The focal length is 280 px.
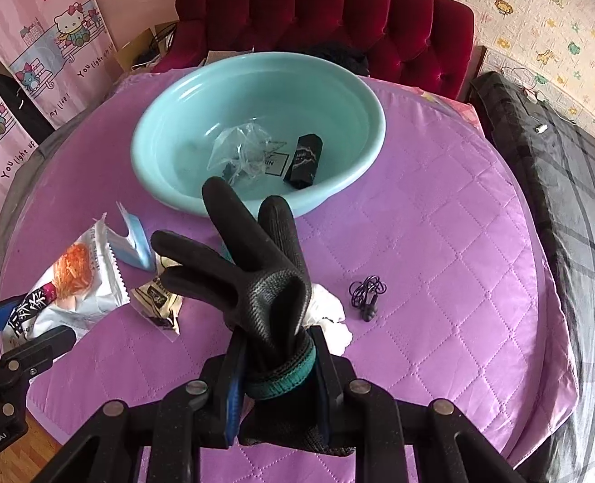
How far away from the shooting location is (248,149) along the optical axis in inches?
11.18

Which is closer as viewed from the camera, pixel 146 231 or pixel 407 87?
pixel 146 231

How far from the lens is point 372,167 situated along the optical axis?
1.132 feet

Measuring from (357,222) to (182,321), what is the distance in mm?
217

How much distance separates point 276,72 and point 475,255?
13.65 inches

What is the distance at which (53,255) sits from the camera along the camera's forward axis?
29.2 cm

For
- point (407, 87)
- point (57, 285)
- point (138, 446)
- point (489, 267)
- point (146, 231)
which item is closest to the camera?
point (138, 446)

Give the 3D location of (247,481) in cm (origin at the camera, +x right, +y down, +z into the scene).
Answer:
(-4.3, 22.7, 18.9)

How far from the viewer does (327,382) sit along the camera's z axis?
79 mm

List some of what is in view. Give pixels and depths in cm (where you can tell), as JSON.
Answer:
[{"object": "black glove", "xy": [251, 265], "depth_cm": 12.0}, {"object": "black earphone cable", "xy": [367, 295]}, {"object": "small packet", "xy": [158, 301], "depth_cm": 24.4}, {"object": "white cloth", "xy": [329, 311], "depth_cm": 22.7}, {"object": "purple quilted table", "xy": [442, 243], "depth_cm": 29.1}]

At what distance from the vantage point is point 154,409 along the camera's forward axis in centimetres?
6.5

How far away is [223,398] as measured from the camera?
0.071 metres

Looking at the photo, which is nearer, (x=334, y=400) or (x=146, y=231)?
(x=334, y=400)

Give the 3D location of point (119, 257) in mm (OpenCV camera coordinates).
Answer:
(-212, 15, 285)

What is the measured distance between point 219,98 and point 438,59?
1.005 meters

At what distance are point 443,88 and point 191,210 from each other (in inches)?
46.89

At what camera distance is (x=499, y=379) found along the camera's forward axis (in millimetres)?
215

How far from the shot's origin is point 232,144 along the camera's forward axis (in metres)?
0.284
